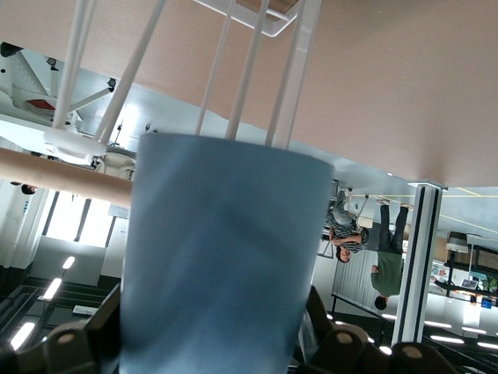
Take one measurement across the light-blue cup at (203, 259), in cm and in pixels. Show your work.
Physical size: about 7.6 cm
Edges: (126, 250), (311, 272)
Size in pixels = sqrt((311 - 126)^2 + (272 - 250)^2) = 186 px
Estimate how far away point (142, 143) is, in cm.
15.2
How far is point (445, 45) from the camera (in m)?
0.258
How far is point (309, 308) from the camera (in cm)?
12.9
